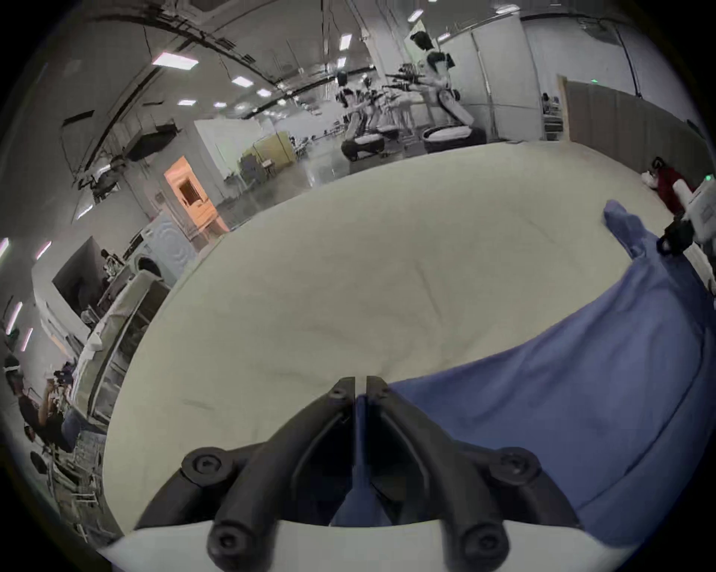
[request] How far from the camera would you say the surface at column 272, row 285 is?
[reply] about 14.5 inches
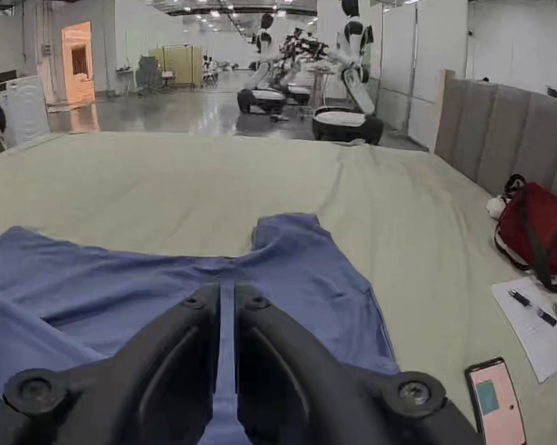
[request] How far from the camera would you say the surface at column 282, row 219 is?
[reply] about 18.1 inches
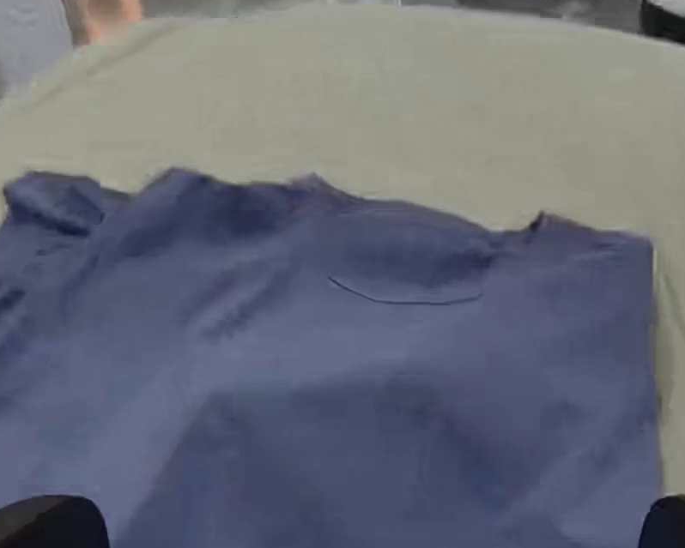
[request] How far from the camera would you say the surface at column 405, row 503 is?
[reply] about 7.5 inches
